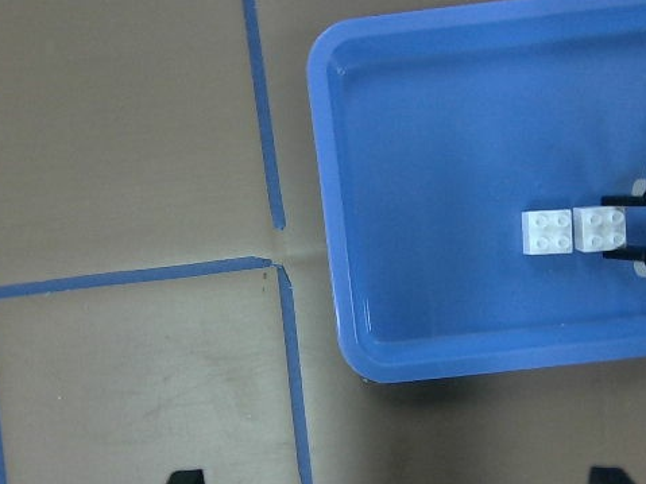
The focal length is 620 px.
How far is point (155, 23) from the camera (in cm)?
48.7
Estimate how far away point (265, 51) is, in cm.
48.7
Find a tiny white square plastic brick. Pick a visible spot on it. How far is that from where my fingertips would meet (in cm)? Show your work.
Where the fingertips would meet: at (399, 474), depth ≈ 16.0 cm
Tiny white square plastic brick: at (546, 228), depth ≈ 46.8 cm
Ahead = object depth − fingertip depth = 46.8 − 16.0 = 30.8 cm
Right of the fingertips ≈ 13.3 cm
Down from the fingertips ≈ -7.2 cm
Total distance = √(ahead² + right² + down²) = √(30.8² + 13.3² + (-7.2)²) = 34.3 cm
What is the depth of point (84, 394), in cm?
49.5
